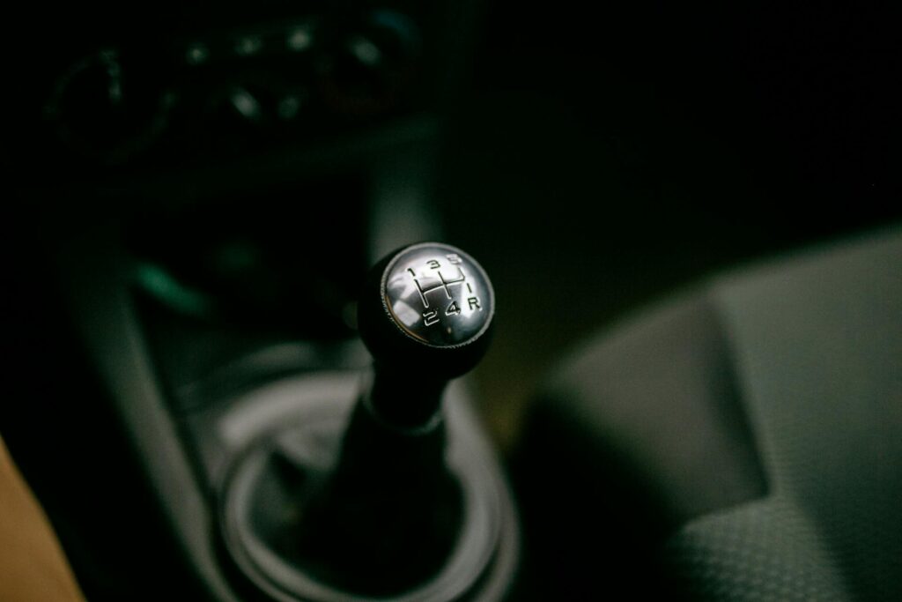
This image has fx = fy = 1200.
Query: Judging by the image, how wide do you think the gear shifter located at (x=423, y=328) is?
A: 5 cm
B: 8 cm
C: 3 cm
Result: A
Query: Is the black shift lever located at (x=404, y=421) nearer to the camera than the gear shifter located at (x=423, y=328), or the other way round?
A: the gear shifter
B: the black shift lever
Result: A
